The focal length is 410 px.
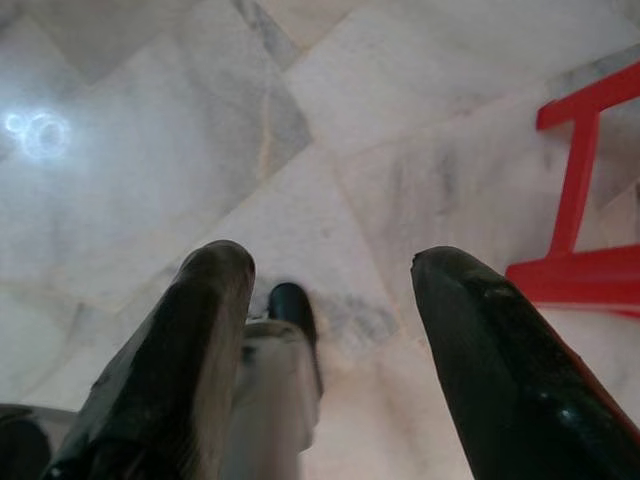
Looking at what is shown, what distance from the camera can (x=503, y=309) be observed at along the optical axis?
6.6 centimetres

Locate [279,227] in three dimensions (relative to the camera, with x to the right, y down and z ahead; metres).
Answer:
(-0.058, -0.012, 0.667)

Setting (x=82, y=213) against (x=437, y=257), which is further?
(x=82, y=213)

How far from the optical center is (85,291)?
673mm

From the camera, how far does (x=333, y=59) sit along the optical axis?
0.682 m

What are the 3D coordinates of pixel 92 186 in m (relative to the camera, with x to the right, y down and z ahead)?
(-0.376, -0.081, 0.683)

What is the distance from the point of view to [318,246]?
66.4 cm

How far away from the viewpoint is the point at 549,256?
1.854ft

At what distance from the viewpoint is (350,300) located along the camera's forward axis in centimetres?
65.8

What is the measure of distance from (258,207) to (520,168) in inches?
17.35

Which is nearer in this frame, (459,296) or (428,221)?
(459,296)

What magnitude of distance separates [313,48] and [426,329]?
68.0 centimetres

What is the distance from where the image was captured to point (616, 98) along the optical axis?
52.1 cm

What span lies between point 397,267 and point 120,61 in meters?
0.588

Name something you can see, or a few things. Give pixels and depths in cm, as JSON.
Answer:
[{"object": "red stool", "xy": [571, 208], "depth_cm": 54.7}]

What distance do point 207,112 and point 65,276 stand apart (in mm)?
364

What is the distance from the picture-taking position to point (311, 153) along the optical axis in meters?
0.673
